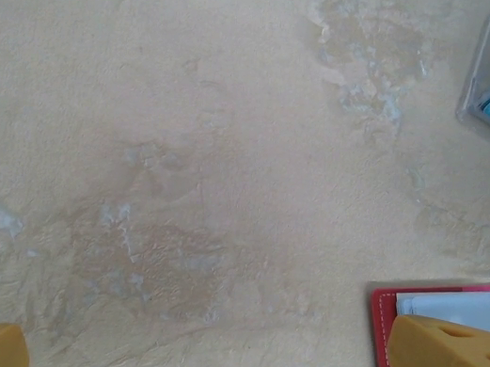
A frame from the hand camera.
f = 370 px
Input: How far is the holder at x=441, y=304 from my fingertips? A rough figure will do.
Output: 153 millimetres
